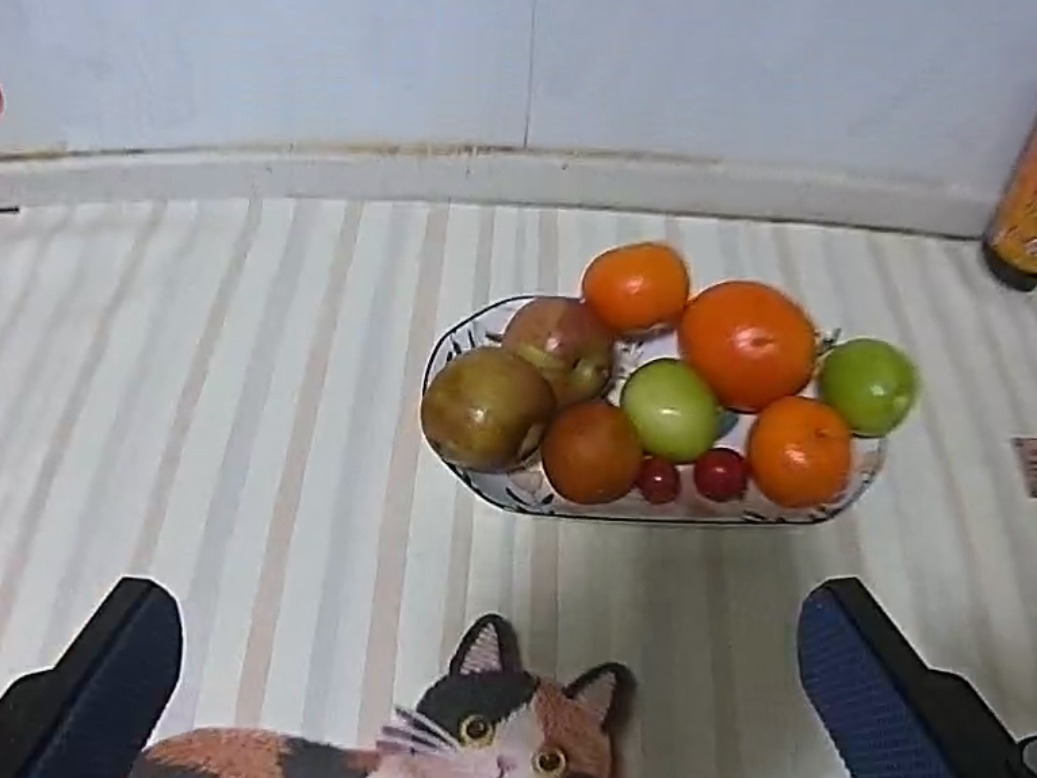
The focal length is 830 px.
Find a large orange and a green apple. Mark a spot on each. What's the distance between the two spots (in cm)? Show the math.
Large orange: pixel (746, 338), depth: about 43.5 cm
Green apple: pixel (670, 405), depth: about 42.8 cm
Offset across the image: about 5.7 cm
Depth offset = 43.5 - 42.8 = 0.7 cm
Straight-line distance = sqrt(offset across the image^2 + depth offset^2) = sqrt(5.7^2 + 0.7^2) = 5.7 cm
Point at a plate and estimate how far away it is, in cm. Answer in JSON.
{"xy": [520, 491], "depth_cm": 44.0}
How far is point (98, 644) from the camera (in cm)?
8.8
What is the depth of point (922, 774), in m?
0.074
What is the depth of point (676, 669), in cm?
38.7
